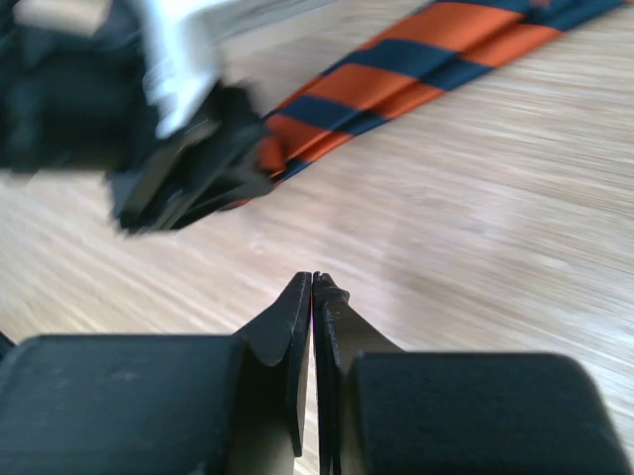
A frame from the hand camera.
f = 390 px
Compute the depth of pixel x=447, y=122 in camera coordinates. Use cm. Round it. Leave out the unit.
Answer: 21
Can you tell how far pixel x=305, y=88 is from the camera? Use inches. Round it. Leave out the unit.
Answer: 10
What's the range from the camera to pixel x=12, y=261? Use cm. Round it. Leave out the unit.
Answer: 39
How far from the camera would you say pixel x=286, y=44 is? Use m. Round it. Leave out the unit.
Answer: 0.26
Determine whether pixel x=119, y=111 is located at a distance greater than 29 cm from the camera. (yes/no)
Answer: no
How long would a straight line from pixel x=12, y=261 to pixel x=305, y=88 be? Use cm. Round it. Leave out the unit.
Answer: 35
